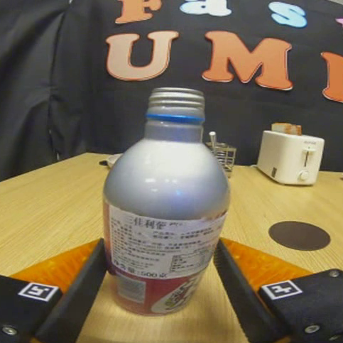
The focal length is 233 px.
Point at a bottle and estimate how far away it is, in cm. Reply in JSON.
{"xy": [165, 203], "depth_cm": 10.9}
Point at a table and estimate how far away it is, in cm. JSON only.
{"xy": [13, 224], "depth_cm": 32.0}
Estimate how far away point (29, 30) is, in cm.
85.2
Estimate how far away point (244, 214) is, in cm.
39.0
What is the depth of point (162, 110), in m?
0.119
